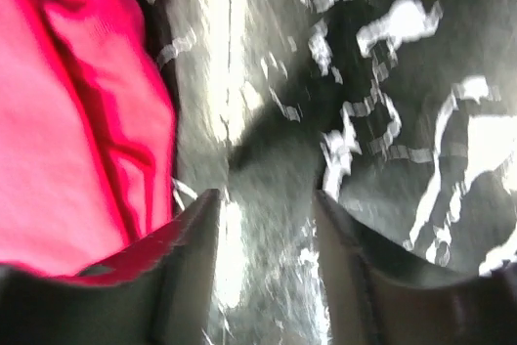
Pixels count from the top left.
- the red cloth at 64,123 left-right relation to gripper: left
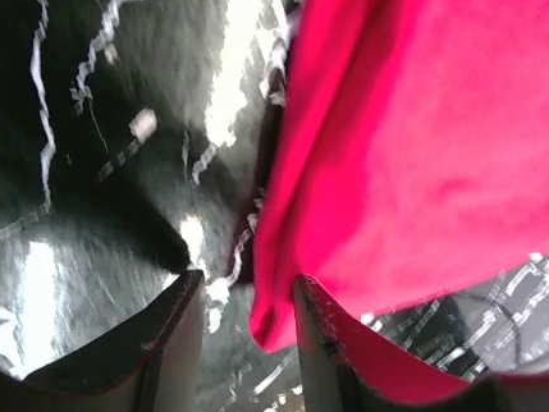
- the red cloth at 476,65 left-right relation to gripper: right
